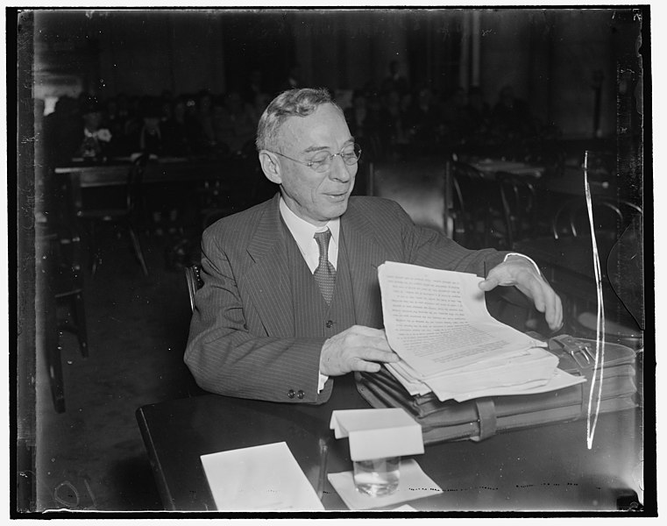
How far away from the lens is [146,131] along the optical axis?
7344 mm

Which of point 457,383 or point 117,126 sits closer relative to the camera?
point 457,383

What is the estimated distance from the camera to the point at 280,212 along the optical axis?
207cm

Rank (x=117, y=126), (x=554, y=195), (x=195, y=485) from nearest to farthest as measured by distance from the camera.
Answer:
(x=195, y=485) < (x=554, y=195) < (x=117, y=126)

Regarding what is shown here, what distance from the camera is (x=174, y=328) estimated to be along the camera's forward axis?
2.63m

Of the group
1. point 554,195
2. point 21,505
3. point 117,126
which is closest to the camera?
point 21,505

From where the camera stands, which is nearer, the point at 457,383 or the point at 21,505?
the point at 457,383

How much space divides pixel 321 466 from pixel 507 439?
39 cm

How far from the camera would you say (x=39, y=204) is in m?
1.81

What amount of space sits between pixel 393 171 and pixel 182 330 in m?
1.09

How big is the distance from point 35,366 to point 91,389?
1.93 meters

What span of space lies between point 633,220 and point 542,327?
0.47 meters

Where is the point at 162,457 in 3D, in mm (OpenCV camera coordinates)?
(-347, 394, 1397)

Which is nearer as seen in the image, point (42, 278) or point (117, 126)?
point (42, 278)

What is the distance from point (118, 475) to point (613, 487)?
187 cm

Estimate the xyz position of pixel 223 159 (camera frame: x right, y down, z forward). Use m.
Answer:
(-0.93, -0.89, 5.88)

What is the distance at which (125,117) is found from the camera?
23.7 ft

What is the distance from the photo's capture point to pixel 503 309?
2.03m

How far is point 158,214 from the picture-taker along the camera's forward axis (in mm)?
5887

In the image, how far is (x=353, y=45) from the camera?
220cm

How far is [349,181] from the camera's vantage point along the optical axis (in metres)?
1.99

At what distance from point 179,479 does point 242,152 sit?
451 cm

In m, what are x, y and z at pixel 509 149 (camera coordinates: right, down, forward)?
(1.71, -1.10, 6.70)
